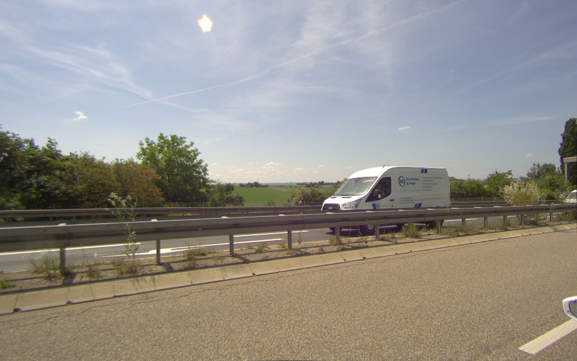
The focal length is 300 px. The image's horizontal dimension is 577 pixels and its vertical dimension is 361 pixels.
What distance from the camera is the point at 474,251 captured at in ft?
22.7

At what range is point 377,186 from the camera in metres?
10.4

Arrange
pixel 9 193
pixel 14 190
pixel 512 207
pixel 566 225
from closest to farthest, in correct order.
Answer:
pixel 512 207 < pixel 566 225 < pixel 9 193 < pixel 14 190

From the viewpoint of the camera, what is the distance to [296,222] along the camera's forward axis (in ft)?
20.3

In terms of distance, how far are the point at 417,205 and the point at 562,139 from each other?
184 ft

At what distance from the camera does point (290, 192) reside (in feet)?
175

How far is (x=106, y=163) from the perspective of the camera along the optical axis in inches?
695

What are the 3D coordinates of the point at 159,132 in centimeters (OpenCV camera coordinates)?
(-1445, -532, 3260)

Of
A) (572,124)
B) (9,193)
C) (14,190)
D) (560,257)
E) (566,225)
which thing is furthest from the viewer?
(572,124)

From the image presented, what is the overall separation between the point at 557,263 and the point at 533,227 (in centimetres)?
578

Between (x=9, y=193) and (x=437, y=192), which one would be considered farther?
(x=9, y=193)

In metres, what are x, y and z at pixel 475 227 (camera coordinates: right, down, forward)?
(5.99, 1.41, 9.60)

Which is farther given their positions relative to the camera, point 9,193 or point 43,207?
point 43,207

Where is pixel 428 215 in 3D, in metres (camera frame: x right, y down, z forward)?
(3.91, 0.91, 8.41)

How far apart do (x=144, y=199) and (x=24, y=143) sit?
24.8 feet

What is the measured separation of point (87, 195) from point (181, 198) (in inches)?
670

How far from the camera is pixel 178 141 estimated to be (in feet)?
110

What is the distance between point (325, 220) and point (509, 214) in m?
10.2

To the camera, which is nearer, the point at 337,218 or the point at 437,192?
the point at 337,218

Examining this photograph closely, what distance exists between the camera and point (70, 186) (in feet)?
54.2

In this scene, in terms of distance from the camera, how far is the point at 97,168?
16420mm

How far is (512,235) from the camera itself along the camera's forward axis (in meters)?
9.27

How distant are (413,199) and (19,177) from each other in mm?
20151
